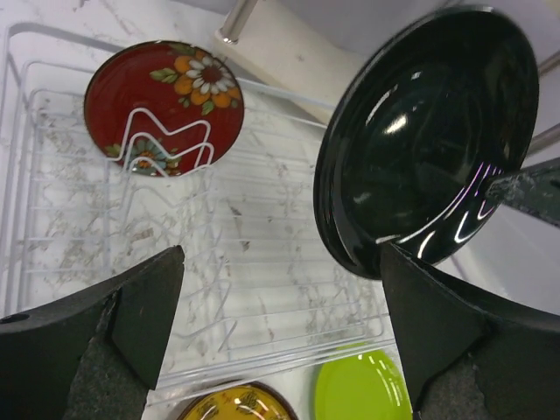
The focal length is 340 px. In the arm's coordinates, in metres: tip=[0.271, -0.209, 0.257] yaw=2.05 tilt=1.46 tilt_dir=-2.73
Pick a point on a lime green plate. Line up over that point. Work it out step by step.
Lime green plate: at (359, 387)
Spot straight below the gripper: (152, 347)
Gap right in the picture ≈ 0.253 m
Gap up in the picture ≈ -0.022 m
Picture right, in the arm's axes = (cos(yaw), sin(yaw)) = (cos(2.05), sin(2.05)) = (-0.461, 0.887)
Picture up, in the arm's axes = (-sin(yaw), cos(yaw)) = (-0.887, -0.461)
Move = gap right × picture right + gap up × picture up = 0.253 × (-0.461, 0.887) + (-0.022) × (-0.887, -0.461) = (-0.097, 0.235) m
New position = tip + move = (0.271, -0.209) + (-0.097, 0.235) = (0.174, 0.026) m
Length of the move = √((-0.097)² + 0.235²) = 0.254 m
Already lined up (within 0.02 m)? 0.254 ≥ 0.02, so no
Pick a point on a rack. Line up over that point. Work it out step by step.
Rack: at (269, 305)
Spot straight below the gripper: (152, 347)
Gap right in the picture ≈ 0.125 m
Gap up in the picture ≈ 0.060 m
Picture right, in the arm's axes = (cos(yaw), sin(yaw)) = (cos(2.05), sin(2.05)) = (-0.461, 0.887)
Picture up, in the arm's axes = (-sin(yaw), cos(yaw)) = (-0.887, -0.461)
Move = gap right × picture right + gap up × picture up = 0.125 × (-0.461, 0.887) + 0.060 × (-0.887, -0.461) = (-0.111, 0.083) m
New position = tip + move = (0.271, -0.209) + (-0.111, 0.083) = (0.160, -0.126) m
Length of the move = √((-0.111)² + 0.083²) = 0.139 m
Already lined up (within 0.02 m)? 0.139 ≥ 0.02, so no
